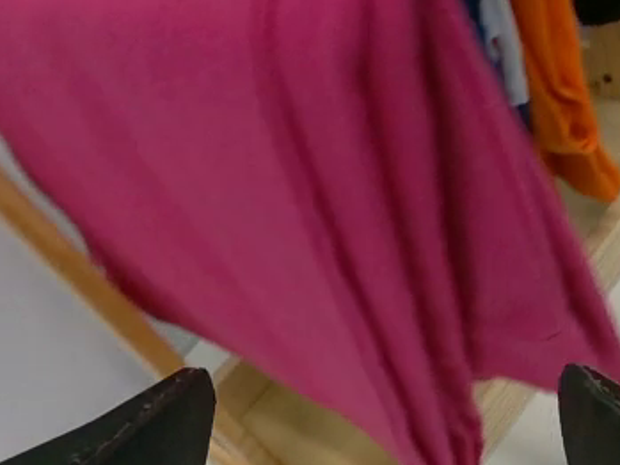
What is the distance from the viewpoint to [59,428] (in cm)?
68.1

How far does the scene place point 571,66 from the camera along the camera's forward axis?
38.4 cm

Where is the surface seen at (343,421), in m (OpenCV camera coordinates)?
(0.028, 0.155, 0.559)

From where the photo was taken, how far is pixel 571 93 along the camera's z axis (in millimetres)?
391

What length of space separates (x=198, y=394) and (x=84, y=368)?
593mm

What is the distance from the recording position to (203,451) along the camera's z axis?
0.141 m

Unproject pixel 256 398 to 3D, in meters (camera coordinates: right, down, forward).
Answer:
(-0.047, 0.150, 0.622)

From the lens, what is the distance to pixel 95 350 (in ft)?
2.277

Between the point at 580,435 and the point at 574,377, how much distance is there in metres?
0.012

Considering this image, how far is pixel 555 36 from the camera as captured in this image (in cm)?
37.3

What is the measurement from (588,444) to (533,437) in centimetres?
38.8

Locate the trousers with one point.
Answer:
(283, 171)

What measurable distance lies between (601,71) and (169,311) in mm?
526

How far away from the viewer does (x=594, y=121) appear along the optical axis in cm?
40.7

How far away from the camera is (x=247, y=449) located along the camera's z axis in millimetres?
468
